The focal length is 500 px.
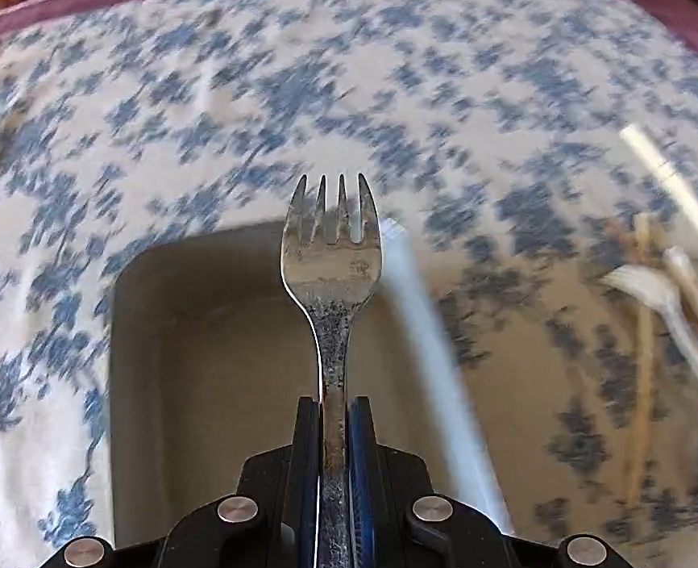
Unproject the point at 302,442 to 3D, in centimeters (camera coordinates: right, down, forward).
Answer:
(-1.0, 3.3, 10.0)

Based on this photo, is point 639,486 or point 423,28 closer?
point 639,486

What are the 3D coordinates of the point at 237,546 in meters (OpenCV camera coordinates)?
(-0.018, 0.043, 0.072)

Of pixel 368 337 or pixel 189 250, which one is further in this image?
pixel 368 337

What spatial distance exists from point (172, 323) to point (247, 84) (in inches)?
9.16

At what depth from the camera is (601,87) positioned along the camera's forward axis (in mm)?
405

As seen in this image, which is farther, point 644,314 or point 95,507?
point 644,314

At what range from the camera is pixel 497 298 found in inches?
9.97

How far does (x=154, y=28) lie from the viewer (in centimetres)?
45.2

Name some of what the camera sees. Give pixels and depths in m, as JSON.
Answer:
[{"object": "grey rectangular bin", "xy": [167, 306], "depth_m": 0.221}, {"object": "metal fork", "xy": [332, 290], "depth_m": 0.133}]

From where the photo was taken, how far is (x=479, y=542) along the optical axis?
69 millimetres

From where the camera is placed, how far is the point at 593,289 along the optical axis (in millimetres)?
259

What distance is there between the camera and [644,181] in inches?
12.66

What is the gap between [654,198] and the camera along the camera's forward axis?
31.1 cm

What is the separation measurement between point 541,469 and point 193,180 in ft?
0.851

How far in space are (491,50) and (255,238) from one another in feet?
1.149

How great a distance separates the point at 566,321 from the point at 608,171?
0.150 metres

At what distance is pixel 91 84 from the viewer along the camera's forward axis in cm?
38.6
